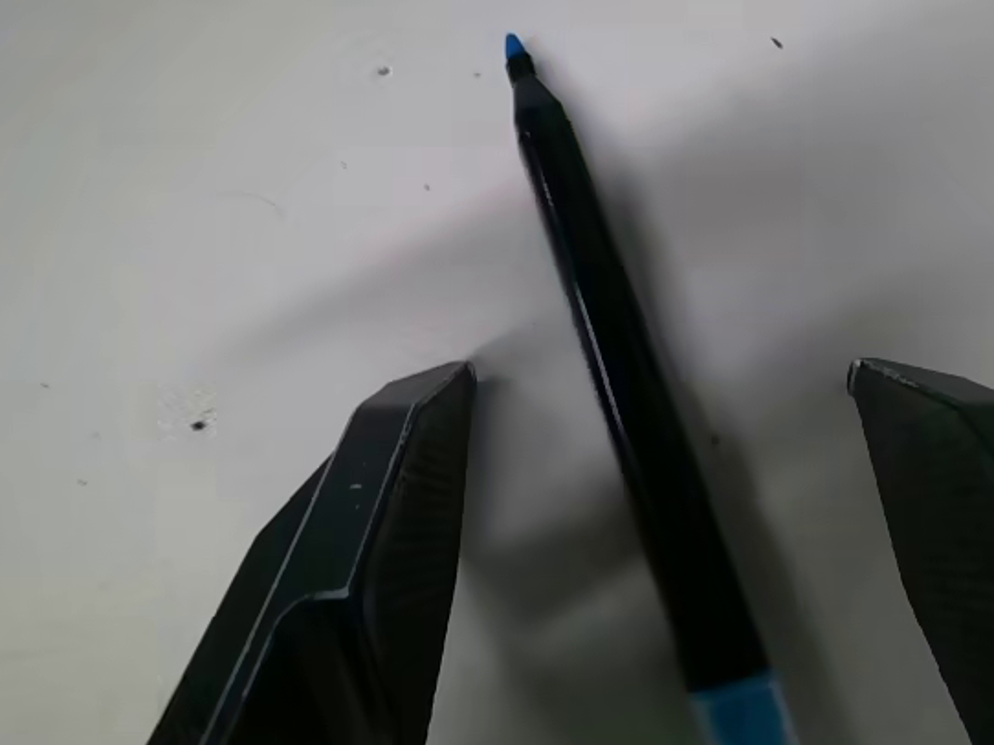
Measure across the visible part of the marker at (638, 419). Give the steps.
Physical size ~ 1.0 cm
Endpoints: (609, 431), (676, 406)
Apparent size = sqrt((676 - 609)**2 + (431 - 406)**2) = 72 px
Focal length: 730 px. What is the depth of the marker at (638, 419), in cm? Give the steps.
Distance = focal length * physical size / apparent size = 730 * 1.0 / 72 = 10.1 cm
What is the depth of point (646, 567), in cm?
10.5
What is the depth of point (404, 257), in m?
0.120
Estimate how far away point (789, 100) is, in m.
0.130
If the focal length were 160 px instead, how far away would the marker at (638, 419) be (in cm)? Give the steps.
Distance = focal length * physical size / apparent size = 160 * 1.0 / 72 = 2.2 cm
